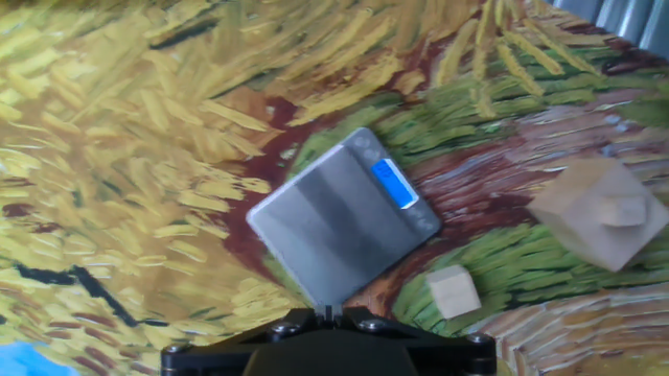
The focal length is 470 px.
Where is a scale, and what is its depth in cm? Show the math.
Position in the image: (342, 220)
Endpoints: (283, 266), (404, 175)
Size in the image = √((404 − 283)² + (266 − 175)²) = 151 px
Actual size ≈ 12.3 cm
Distance from the camera = focal length × actual size ÷ size in the image = 470 × 12.3 ÷ 151 = 38.3 cm
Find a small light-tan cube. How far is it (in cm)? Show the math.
Position in the image: (450, 281)
Endpoints: (445, 269), (461, 314)
Size in the image = √((461 − 445)² + (314 − 269)²) = 48 px
Actual size ≈ 3.7 cm
Distance from the camera = focal length × actual size ÷ size in the image = 470 × 3.7 ÷ 48 = 36.2 cm
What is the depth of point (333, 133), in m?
0.393
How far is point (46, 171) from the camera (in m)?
0.396
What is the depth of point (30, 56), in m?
0.392
